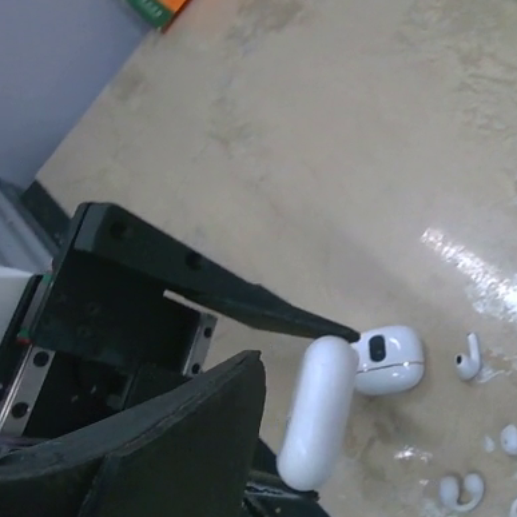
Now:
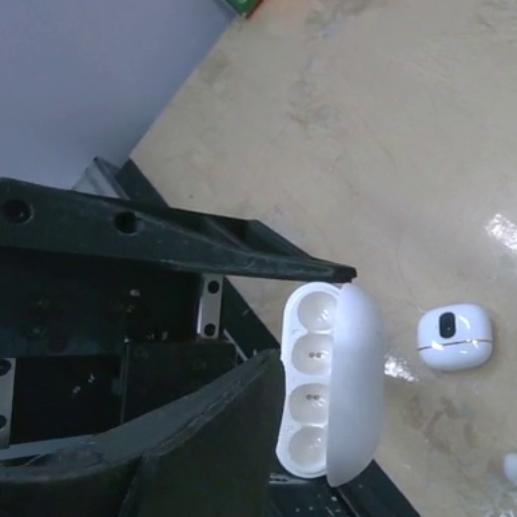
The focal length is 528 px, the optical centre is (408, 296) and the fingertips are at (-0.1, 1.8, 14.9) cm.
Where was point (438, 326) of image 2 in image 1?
[369, 350]
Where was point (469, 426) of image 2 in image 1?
[403, 451]
